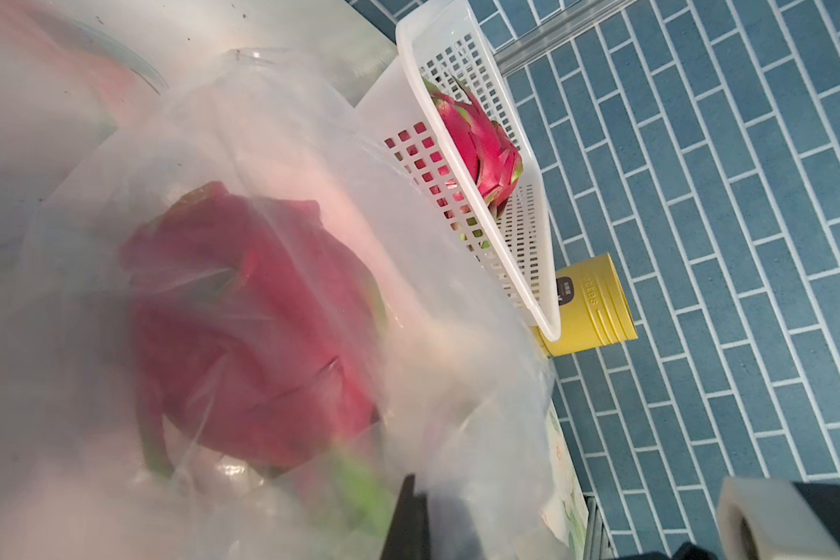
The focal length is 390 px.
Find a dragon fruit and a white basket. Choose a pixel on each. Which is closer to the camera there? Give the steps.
Dragon fruit: pixel (489, 154), depth ≈ 39.1 cm
White basket: pixel (442, 44), depth ≈ 49.7 cm
Compare the depths: 39.1 < 49.7
Answer: dragon fruit
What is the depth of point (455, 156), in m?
0.252
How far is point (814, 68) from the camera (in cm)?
52.9
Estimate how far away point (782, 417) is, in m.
0.555
